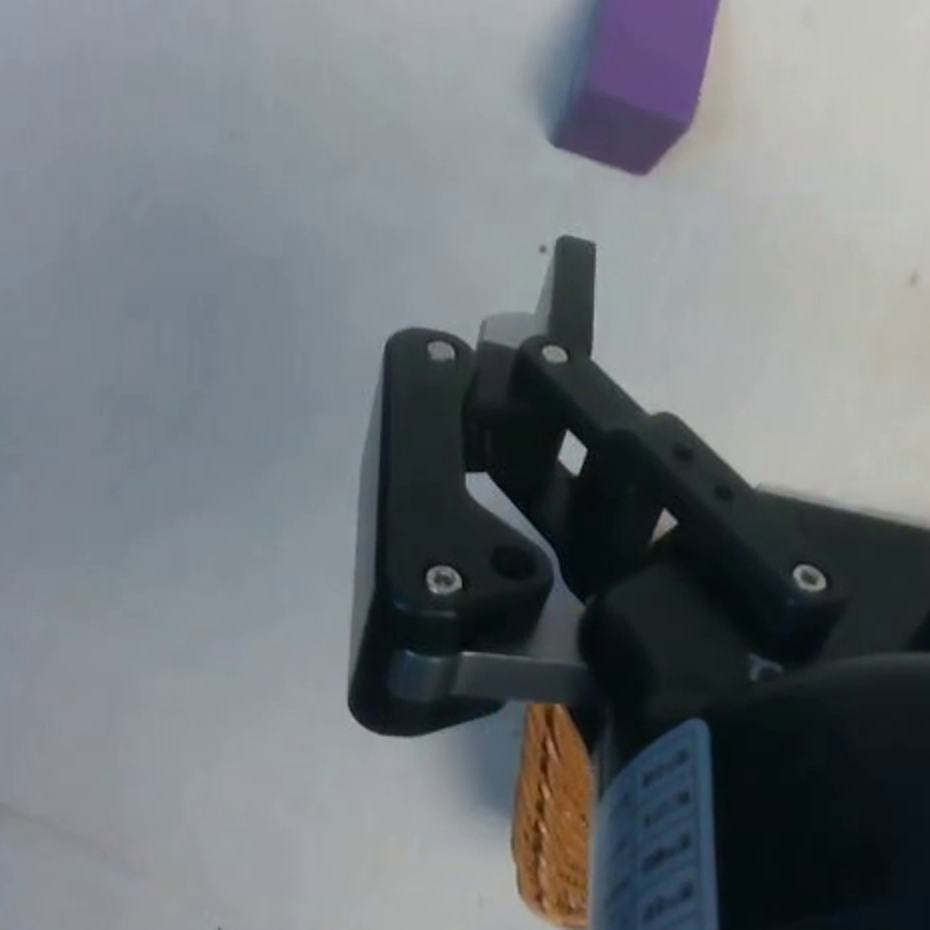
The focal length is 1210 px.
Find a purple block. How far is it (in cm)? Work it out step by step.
Position in the image: (635, 95)
Endpoints: (584, 57), (698, 94)
Size in pixels = √((698 - 584)² + (94 - 57)²) = 120 px
True size ≈ 3.1 cm
Distance from the camera = focal length · true size / size in pixels = 1210 · 3.1 / 120 = 31.3 cm
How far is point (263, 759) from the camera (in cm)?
52.2
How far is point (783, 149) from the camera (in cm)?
35.2
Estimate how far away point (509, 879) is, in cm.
58.3
